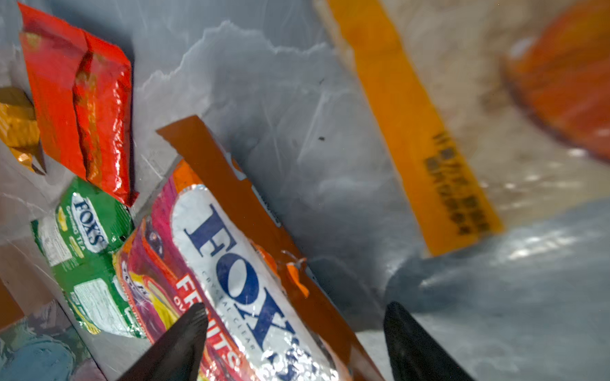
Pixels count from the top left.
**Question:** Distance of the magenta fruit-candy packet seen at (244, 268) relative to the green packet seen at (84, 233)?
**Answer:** Roughly 6.5 inches.

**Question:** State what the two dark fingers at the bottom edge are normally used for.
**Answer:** Gripping and picking up objects

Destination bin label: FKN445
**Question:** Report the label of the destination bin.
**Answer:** The destination bin label is FKN445.

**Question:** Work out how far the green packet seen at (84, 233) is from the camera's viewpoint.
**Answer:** I'd say 6.7 inches.

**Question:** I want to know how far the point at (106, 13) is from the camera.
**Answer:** 4.7 inches.

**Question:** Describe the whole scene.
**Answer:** Several shiny wrapped packets lie on a grey, scuffed surface, including a large one labelled FOX'S, a smaller green one and a red one. A blurry clear package with an orange strip is at the upper right. Two dark gripper fingertips show at the bottom edge.

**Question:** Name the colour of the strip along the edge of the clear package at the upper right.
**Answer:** Yellow-orange

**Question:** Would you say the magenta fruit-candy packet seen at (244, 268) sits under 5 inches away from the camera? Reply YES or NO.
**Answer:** YES

